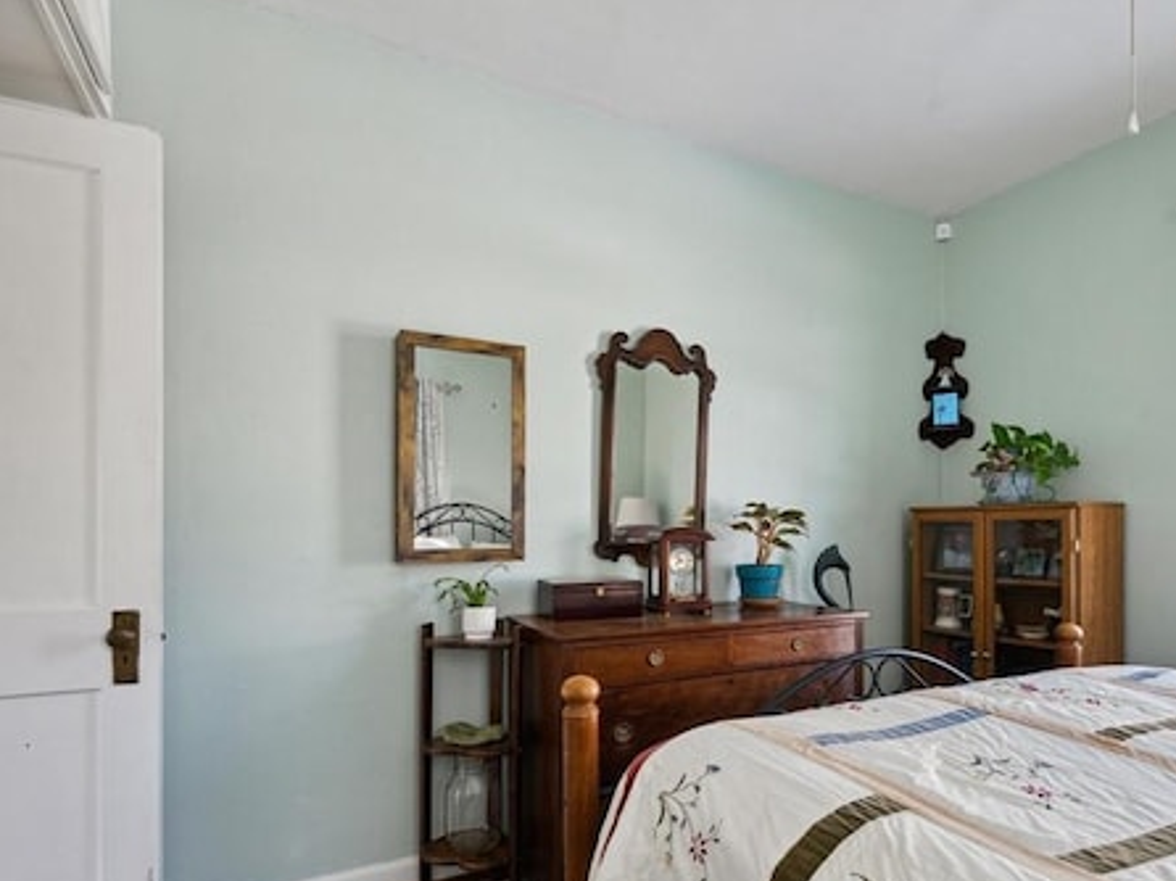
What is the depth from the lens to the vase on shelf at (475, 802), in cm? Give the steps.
Edge pixels: (468, 757), (473, 859)
True size parallel to the image plane ≈ 34.0 cm
Size in pixels = sqrt((473 - 468)^2 + (859 - 757)^2) = 102 px
Focal length ≈ 730 px
Distance = focal length * true size / size in pixels = 730 * 34.0 / 102 = 243.3 cm
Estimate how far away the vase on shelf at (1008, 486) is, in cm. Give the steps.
Edge pixels: (981, 489), (1038, 485)
True size parallel to the image plane ≈ 22.9 cm
Size in pixels = sqrt((1038 - 981)^2 + (489 - 485)^2) = 57 px
Distance = focal length * true size / size in pixels = 730 * 22.9 / 57 = 293.3 cm
